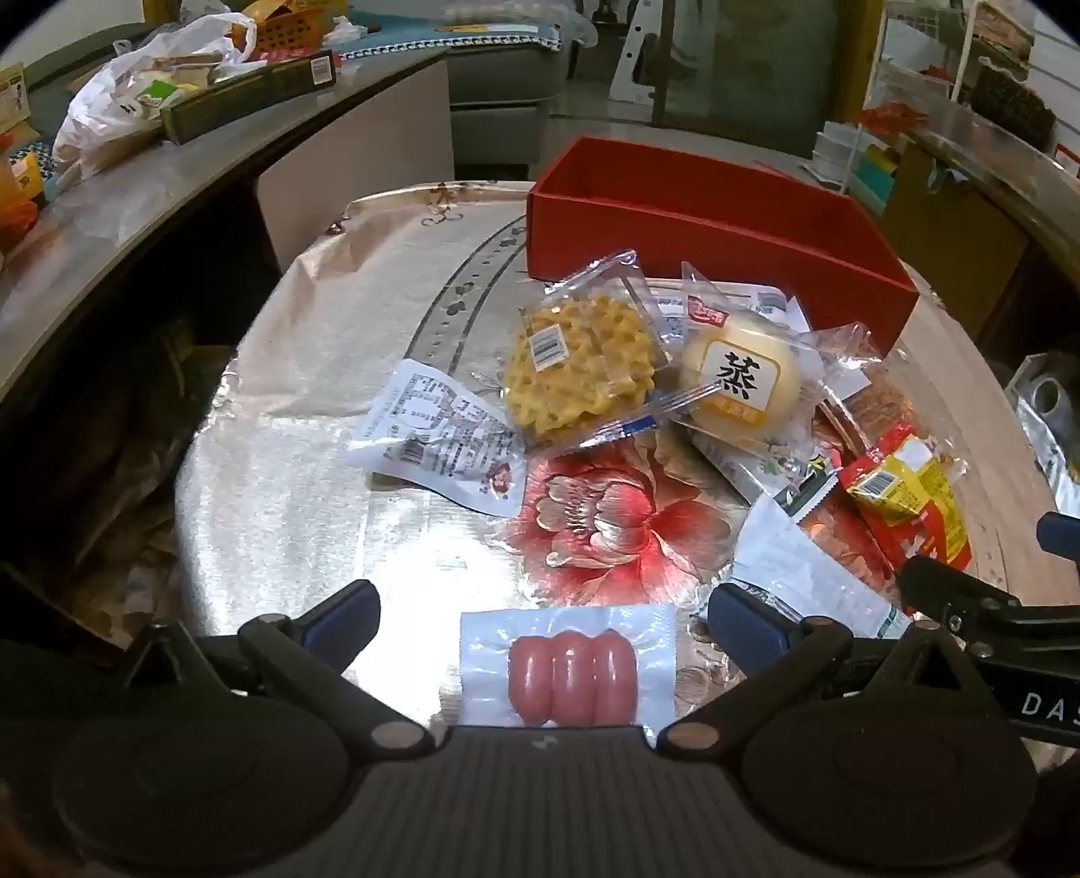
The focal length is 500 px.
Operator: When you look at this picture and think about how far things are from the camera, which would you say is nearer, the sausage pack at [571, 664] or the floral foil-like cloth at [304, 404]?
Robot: Going with the sausage pack.
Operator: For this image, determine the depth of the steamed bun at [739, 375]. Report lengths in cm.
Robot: Around 21.2 centimeters.
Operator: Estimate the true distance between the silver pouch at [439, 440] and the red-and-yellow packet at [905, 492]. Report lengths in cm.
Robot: Close to 24.8 centimeters.
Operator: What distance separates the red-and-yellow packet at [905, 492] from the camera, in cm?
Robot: That's 22.1 centimeters.
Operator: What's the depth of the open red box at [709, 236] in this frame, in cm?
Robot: That's 29.5 centimeters.
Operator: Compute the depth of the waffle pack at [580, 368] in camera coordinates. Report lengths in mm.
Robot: It's roughly 231 millimeters from the lens.
